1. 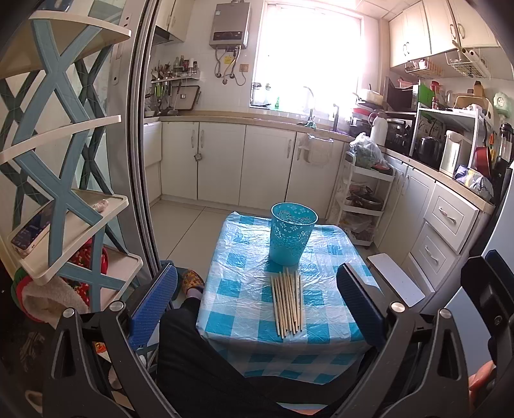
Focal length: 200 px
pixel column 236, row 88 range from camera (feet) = 5.5
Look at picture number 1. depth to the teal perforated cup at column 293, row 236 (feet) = 1.7
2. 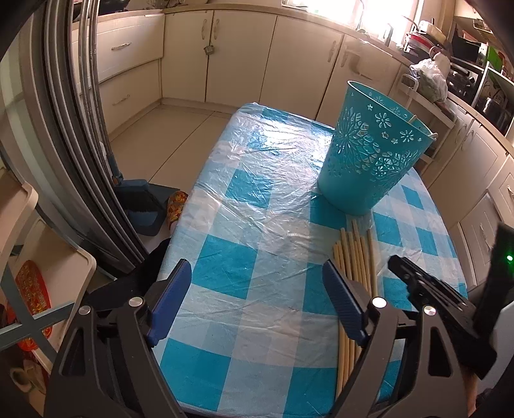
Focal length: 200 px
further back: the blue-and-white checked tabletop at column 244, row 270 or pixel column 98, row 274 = pixel column 98, row 274
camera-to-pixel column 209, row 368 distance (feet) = 0.4
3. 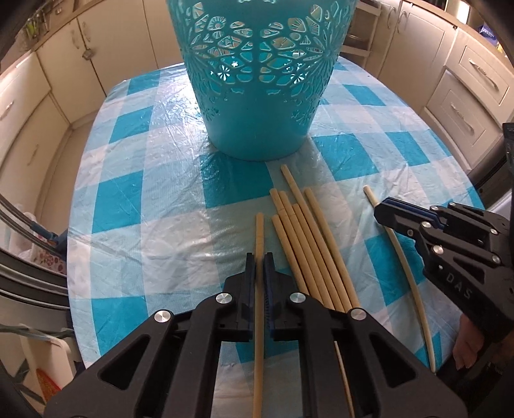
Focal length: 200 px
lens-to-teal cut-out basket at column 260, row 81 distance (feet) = 0.3
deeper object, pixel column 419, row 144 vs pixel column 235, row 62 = pixel column 419, row 144
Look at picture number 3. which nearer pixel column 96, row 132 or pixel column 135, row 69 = pixel column 96, row 132
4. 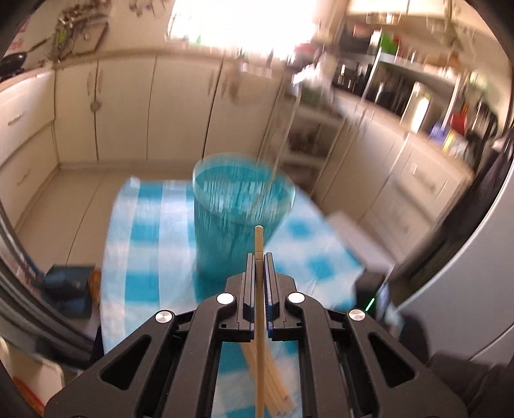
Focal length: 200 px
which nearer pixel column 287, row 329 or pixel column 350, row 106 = pixel column 287, row 329
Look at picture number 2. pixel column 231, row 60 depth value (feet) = 3.1
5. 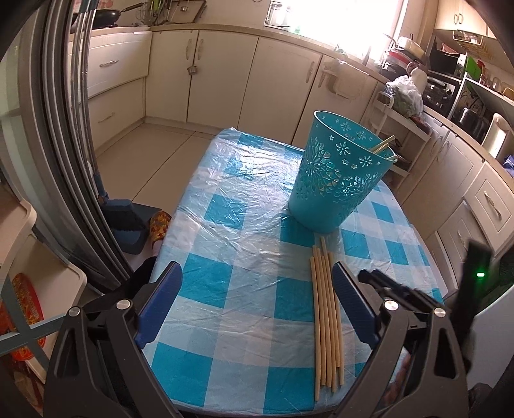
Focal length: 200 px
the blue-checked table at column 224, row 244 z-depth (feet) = 0.8
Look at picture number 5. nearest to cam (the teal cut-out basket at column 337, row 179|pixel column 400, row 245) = teal cut-out basket at column 337, row 179
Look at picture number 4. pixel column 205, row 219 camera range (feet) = 0.8
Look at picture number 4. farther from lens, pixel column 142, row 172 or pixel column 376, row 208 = pixel column 142, row 172
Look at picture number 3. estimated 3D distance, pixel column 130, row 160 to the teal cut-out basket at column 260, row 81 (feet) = 0.5
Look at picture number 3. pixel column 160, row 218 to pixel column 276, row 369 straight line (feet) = 0.5
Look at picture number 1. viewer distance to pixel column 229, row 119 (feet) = 4.4
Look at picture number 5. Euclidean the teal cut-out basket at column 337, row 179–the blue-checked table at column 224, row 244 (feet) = 0.5
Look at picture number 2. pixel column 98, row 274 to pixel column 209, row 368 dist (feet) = 1.4
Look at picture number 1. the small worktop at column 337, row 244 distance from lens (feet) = 2.3
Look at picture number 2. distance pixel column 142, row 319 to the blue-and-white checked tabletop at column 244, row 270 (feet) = 0.4
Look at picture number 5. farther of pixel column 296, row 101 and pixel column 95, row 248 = pixel column 296, row 101
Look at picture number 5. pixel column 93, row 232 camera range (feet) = 1.0
